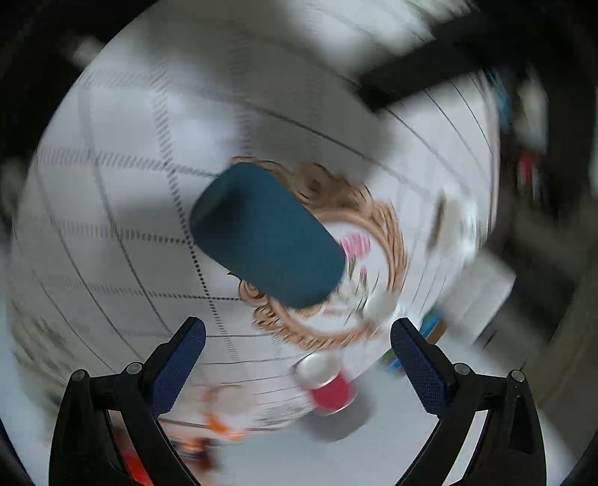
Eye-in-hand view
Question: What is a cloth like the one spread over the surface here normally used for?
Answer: Covering a table

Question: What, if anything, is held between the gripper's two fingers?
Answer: Nothing

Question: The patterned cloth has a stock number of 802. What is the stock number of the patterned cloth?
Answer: The patterned cloth's stock number is 802.

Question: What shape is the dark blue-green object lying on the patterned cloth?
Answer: A rounded oblong

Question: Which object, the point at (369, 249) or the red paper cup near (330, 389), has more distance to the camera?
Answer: The red paper cup near (330, 389).

